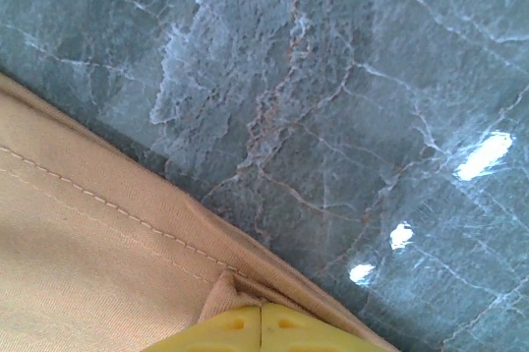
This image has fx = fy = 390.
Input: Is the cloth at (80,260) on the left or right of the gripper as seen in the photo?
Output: Left
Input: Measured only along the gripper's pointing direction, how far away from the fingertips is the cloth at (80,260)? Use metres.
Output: 0.006 m
